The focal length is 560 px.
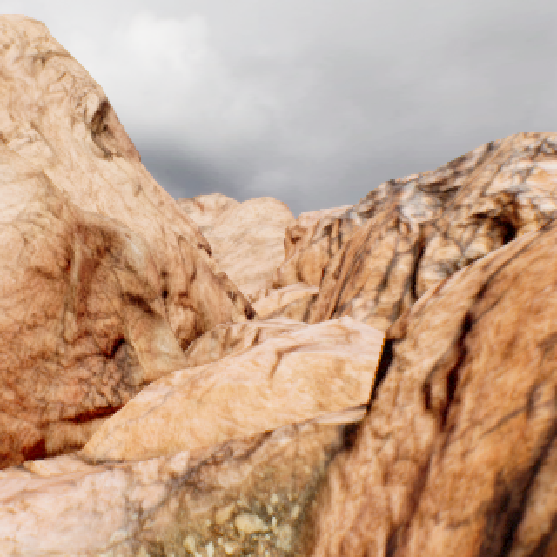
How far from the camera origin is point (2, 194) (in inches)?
488

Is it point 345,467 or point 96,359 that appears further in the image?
point 96,359

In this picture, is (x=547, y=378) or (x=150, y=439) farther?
(x=150, y=439)

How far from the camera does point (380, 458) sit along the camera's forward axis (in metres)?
7.33

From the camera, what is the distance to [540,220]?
23.3 m

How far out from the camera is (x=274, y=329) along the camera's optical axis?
15.9 meters

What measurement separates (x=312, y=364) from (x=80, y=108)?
1448 centimetres

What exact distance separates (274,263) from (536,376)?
164 ft

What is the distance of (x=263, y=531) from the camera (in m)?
8.30

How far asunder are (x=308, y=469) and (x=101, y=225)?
9.91m

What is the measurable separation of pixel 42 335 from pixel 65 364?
36.7 inches

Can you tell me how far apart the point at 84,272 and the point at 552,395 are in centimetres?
1172

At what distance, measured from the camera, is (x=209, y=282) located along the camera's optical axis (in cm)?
2157

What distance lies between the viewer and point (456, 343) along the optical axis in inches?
285

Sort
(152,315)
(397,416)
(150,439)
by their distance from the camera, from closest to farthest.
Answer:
(397,416) → (150,439) → (152,315)

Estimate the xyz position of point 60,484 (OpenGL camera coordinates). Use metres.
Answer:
(-4.21, -3.94, -10.47)

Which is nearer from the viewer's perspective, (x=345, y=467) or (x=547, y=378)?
(x=547, y=378)

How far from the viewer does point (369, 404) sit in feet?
27.4

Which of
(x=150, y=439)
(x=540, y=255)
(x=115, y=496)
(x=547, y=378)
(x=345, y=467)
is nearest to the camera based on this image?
(x=547, y=378)

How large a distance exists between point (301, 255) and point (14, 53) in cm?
3272

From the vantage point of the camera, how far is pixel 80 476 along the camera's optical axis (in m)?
10.8

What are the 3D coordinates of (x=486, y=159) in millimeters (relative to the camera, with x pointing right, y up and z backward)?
(9735, 5935, -29114)

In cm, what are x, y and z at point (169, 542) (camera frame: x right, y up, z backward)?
(-168, -388, -851)
